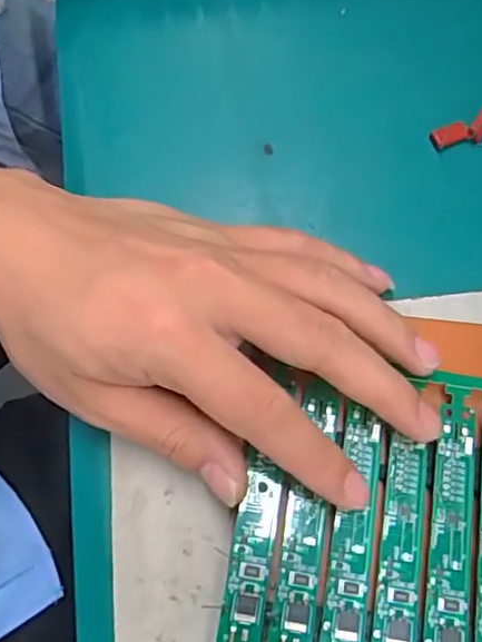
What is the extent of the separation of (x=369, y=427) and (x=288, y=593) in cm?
6.4

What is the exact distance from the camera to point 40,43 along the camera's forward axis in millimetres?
557

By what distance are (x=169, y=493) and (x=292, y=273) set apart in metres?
0.093

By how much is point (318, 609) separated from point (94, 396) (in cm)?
10.4

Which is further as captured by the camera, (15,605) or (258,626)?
(15,605)

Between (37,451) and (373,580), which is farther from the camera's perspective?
(37,451)

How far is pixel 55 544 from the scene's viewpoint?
1.343ft

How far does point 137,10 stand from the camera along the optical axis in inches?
12.72

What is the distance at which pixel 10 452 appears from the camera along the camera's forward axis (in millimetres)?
434

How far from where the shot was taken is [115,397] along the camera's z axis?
0.219 m

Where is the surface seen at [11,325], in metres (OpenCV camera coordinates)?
(-0.080, 0.002, 0.225)

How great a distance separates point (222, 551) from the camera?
22.8 centimetres

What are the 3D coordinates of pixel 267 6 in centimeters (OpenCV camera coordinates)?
(1.4, -15.9, 32.0)

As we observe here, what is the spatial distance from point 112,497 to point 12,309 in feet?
0.254

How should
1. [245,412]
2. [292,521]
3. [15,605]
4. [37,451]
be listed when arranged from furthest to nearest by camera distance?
[37,451] > [15,605] > [292,521] > [245,412]

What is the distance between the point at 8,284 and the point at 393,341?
0.137m

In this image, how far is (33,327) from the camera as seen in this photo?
218 millimetres

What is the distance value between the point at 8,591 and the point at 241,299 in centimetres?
27.9

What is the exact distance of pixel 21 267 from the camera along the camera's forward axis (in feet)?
0.732

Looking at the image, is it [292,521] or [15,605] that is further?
[15,605]

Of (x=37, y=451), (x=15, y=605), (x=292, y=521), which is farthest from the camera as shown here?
(x=37, y=451)

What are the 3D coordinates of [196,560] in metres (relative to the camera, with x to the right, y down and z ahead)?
(-0.016, 0.086, 0.228)

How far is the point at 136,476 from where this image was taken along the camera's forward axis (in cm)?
23.7
